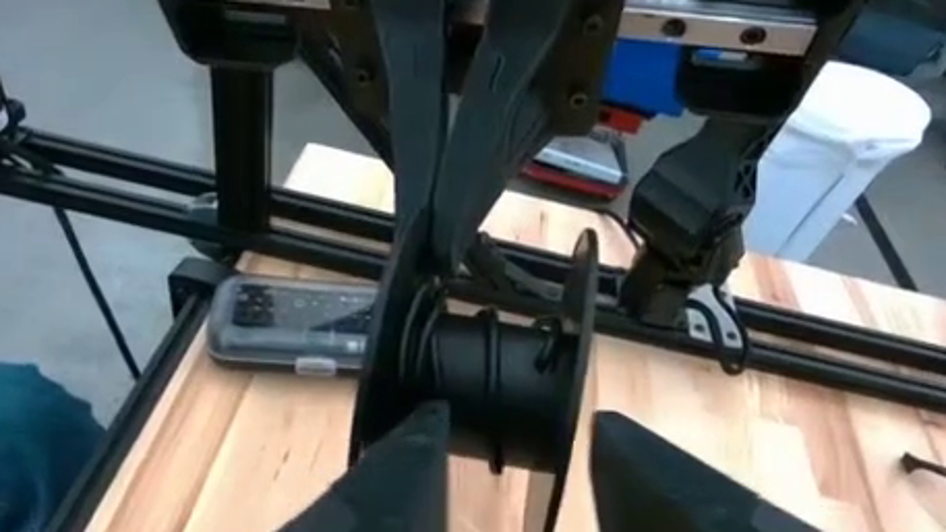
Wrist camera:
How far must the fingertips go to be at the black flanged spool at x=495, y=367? I'd put it at 0.02 metres.
